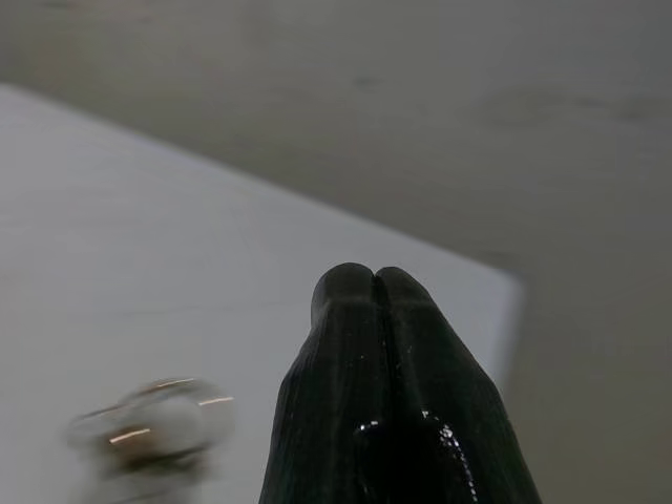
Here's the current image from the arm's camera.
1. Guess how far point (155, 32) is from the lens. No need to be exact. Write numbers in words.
Seventy-seven centimetres
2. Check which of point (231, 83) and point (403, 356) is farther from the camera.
Point (231, 83)
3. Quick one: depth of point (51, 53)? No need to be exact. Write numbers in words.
Eighty-eight centimetres
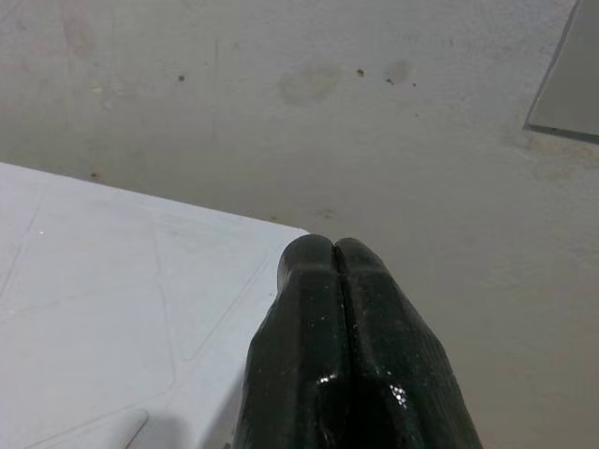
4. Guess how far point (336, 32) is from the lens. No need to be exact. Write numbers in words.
Forty-one centimetres
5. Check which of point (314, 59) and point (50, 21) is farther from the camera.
Point (50, 21)
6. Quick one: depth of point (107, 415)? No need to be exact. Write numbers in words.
Twenty-one centimetres
